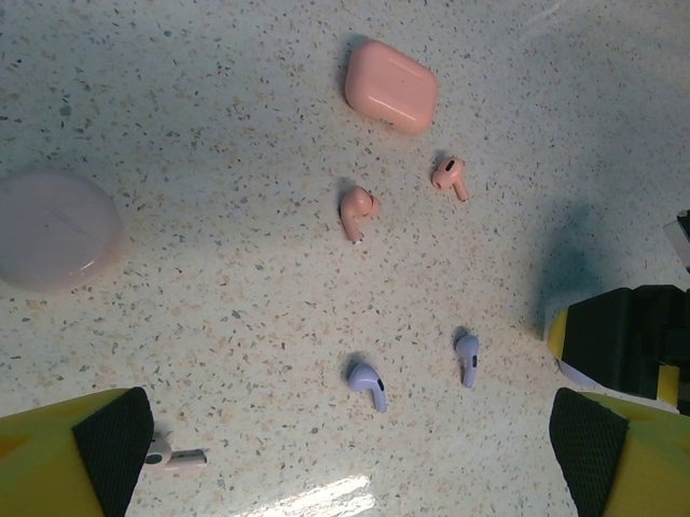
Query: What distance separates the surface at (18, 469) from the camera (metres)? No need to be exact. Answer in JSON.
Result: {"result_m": 0.06}
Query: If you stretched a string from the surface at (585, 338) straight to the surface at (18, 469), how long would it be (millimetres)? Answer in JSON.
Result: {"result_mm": 282}
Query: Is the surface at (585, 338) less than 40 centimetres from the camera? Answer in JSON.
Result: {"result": true}
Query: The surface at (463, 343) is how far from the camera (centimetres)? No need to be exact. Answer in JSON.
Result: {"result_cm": 26}
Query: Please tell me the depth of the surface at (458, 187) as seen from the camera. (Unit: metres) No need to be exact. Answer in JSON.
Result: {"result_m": 0.28}
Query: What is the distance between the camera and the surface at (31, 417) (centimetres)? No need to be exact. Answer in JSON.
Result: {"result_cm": 7}
